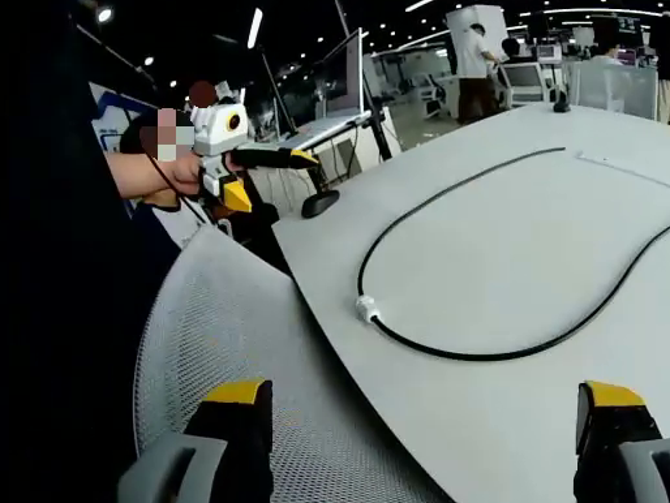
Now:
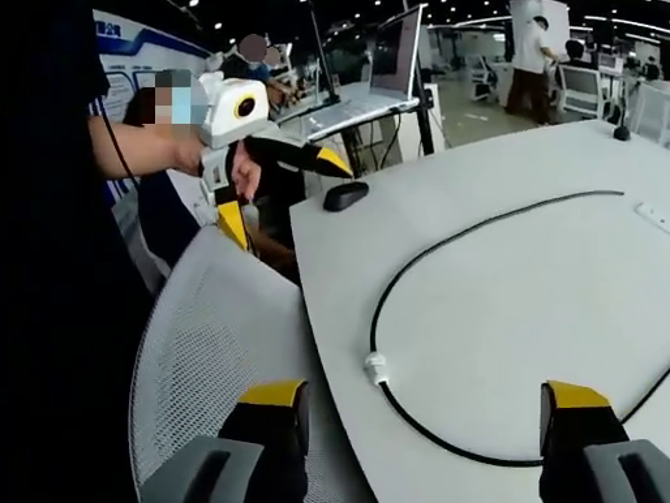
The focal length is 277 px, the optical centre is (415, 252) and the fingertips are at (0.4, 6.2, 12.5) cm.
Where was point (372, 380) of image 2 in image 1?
[364, 318]
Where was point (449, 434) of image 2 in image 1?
[444, 344]
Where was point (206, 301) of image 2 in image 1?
[204, 290]
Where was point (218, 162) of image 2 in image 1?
[216, 165]
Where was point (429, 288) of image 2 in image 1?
[405, 246]
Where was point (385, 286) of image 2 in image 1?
[365, 252]
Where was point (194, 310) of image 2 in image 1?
[193, 300]
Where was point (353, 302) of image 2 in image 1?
[339, 270]
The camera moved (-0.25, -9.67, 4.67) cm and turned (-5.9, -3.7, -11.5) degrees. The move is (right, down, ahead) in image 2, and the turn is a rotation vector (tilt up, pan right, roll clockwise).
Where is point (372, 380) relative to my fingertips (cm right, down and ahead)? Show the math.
Same point in image 1: (364, 318)
Lens distortion: too large to triangulate
Depth by eye ≈ 25.2 cm
Right of the camera ≈ -4.2 cm
Down from the camera ≈ 12.7 cm
Offset = (right, down, depth) - fingertips = (-4.2, 12.7, 25.2) - (0.4, 6.2, 12.5) = (-4.6, 6.5, 12.7) cm
Between the fingers? no
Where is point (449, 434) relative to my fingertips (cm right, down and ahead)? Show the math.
Same point in image 1: (444, 344)
Lens distortion: too large to triangulate
Depth by eye ≈ 20.7 cm
Right of the camera ≈ 3.0 cm
Down from the camera ≈ 16.3 cm
Offset = (right, down, depth) - fingertips = (3.0, 16.3, 20.7) - (0.4, 6.2, 12.5) = (2.6, 10.1, 8.2) cm
Between the fingers? no
